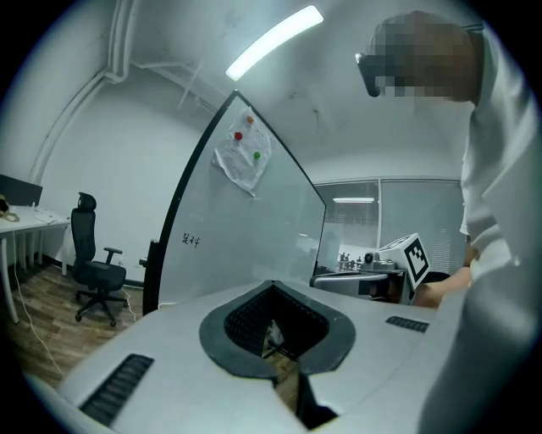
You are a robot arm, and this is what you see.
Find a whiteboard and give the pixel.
246,247
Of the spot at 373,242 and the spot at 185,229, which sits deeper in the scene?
The spot at 373,242
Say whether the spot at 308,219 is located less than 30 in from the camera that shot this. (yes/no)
No
